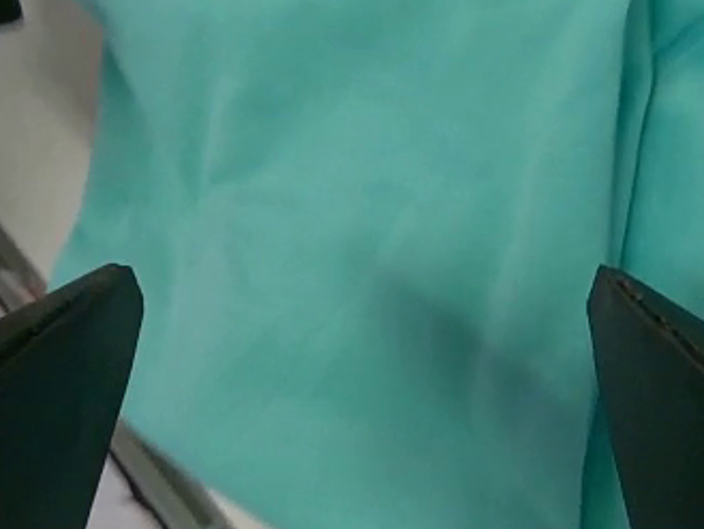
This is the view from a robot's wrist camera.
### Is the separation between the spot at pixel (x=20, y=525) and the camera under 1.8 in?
no

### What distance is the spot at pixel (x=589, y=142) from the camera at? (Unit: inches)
7.2 in

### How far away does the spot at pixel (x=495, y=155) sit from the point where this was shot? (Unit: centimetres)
20.1 cm

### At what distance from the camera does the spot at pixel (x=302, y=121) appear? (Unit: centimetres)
24.0 cm

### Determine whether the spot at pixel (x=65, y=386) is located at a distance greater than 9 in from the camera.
no

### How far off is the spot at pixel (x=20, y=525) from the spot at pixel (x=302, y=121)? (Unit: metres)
0.153 m

